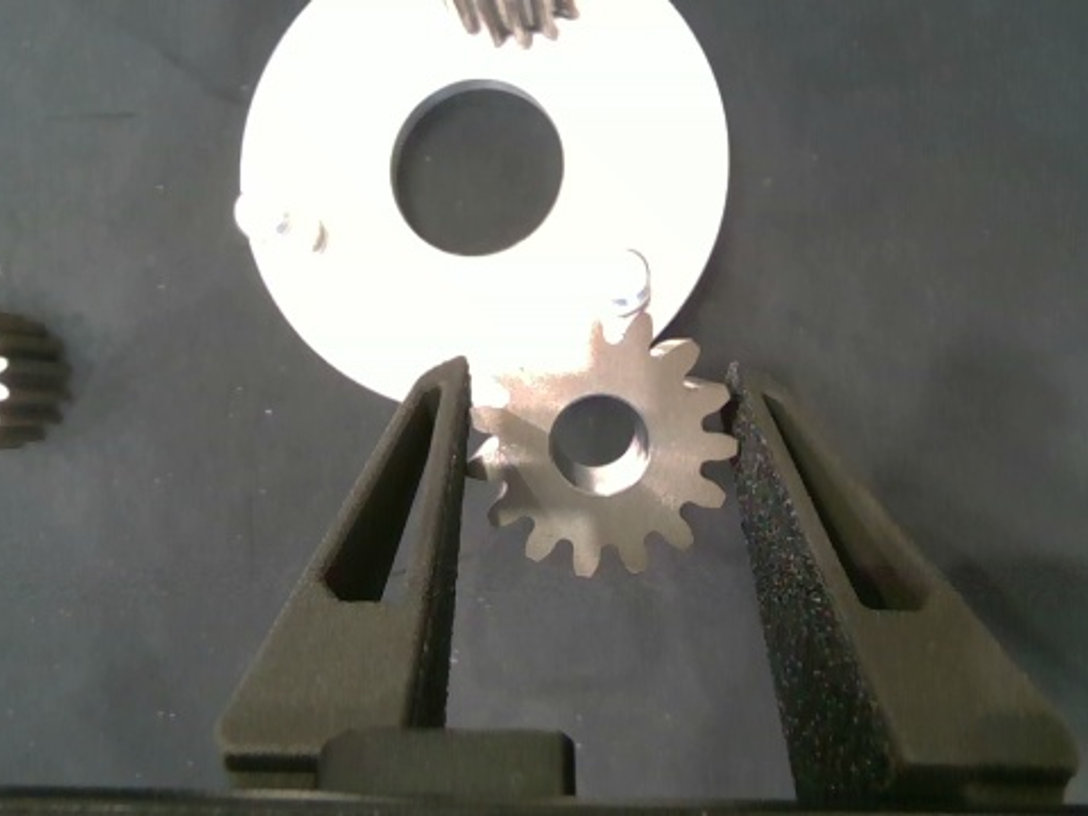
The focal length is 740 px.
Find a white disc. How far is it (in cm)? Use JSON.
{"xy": [395, 304], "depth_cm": 20.7}
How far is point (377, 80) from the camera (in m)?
0.209
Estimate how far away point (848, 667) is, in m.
0.073
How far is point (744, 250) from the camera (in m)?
0.204
